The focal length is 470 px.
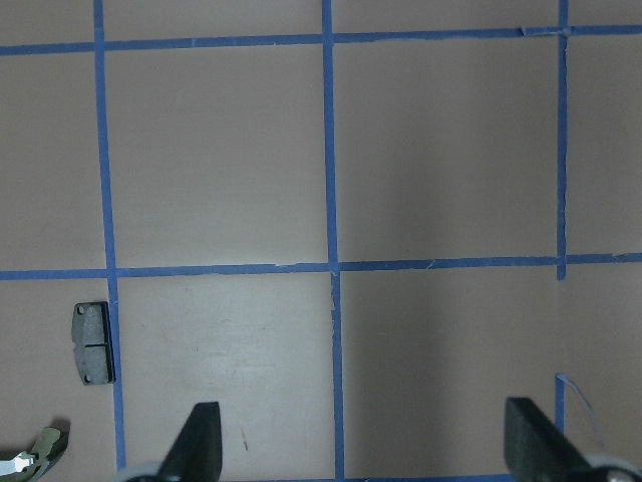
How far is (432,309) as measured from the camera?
19.78 inches

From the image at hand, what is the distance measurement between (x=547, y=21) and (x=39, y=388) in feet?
2.20

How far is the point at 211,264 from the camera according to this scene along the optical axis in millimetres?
502

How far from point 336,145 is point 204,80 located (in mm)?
155

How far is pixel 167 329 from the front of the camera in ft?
1.66

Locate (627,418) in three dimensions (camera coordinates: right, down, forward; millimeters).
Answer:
(333, 192, 507)

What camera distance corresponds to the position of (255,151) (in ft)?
1.62

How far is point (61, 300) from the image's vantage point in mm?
506

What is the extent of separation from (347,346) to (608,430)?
301mm

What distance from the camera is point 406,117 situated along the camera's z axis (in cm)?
49.1

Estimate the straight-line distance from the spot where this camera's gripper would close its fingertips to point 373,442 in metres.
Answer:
0.39

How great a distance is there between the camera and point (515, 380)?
50.6 centimetres

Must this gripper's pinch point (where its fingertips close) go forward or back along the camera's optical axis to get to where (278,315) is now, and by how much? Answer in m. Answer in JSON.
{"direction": "forward", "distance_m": 0.344}

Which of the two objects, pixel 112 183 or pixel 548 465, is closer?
pixel 548 465

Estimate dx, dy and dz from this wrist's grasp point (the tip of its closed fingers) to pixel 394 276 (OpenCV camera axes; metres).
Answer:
(0.064, -0.021, 0.340)

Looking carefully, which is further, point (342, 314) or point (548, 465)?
point (342, 314)

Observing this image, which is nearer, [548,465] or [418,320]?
[548,465]

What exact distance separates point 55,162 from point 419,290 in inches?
16.30

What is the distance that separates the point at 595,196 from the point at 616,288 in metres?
0.10

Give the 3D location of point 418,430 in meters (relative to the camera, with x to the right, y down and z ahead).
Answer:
(0.104, 0.205, 0.510)

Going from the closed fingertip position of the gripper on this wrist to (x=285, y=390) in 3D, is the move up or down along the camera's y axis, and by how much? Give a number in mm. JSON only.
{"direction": "down", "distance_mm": 104}

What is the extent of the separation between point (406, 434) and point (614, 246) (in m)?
0.30

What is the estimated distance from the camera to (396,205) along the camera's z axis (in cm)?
49.6

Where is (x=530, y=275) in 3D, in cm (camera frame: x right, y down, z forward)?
(22.1, 3.5, 49.9)

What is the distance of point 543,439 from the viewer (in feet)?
0.39
